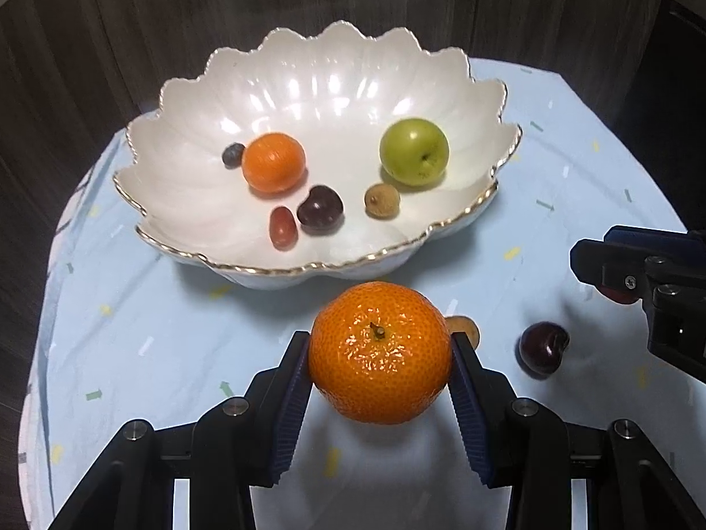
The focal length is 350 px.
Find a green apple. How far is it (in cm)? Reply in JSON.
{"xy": [413, 146], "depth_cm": 22.3}
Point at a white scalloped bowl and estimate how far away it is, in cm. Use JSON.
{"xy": [333, 89], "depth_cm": 31.3}
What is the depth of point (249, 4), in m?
0.393
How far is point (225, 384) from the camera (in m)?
0.172
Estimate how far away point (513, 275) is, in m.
0.217
